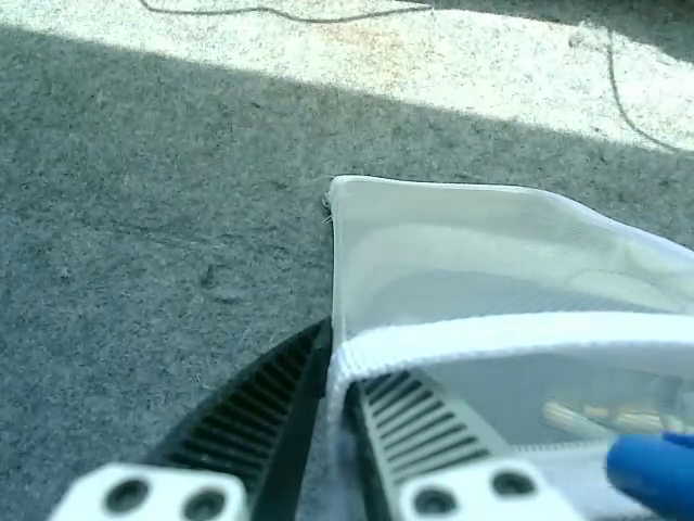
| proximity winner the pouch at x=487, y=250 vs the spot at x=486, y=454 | The spot at x=486, y=454 |
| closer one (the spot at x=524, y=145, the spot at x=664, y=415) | The spot at x=664, y=415 |
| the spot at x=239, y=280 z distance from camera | 28.9 centimeters |
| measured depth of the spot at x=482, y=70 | 31.4 centimeters |
